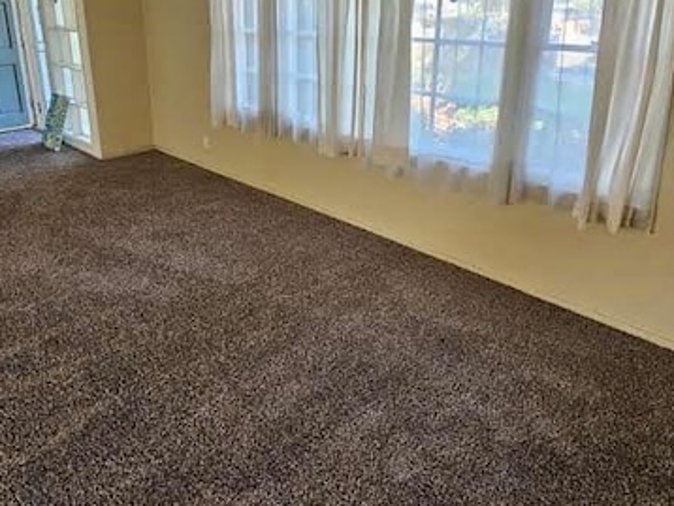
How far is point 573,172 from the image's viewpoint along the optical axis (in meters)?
2.58

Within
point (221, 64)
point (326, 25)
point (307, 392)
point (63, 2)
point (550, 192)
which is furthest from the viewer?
point (63, 2)

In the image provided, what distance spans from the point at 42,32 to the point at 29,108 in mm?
1102

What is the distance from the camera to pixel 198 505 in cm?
176

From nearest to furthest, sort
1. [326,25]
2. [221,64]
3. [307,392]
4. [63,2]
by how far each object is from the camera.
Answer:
[307,392] → [326,25] → [221,64] → [63,2]

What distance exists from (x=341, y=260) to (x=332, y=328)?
2.37 ft

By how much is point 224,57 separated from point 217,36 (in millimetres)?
180

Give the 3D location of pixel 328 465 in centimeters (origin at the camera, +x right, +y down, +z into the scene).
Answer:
(-3, 69, 192)

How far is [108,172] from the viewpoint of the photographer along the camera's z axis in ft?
15.8

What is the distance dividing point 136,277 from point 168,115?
268 centimetres

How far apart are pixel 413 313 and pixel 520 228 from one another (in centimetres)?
73

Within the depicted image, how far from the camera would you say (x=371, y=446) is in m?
2.00

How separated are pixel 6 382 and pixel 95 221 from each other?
1.74m

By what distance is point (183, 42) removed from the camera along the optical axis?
4615mm

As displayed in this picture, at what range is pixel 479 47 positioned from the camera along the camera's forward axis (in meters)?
2.66

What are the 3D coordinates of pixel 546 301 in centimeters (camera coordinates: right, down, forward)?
(108, 23, 292)

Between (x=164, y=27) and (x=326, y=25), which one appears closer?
(x=326, y=25)

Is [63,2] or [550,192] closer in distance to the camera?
[550,192]

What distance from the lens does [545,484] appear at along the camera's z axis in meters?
1.89

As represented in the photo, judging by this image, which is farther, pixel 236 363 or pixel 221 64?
pixel 221 64

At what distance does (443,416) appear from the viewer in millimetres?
2154

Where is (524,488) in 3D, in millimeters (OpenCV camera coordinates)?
(588, 726, 1873)

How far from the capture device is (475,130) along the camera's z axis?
112 inches
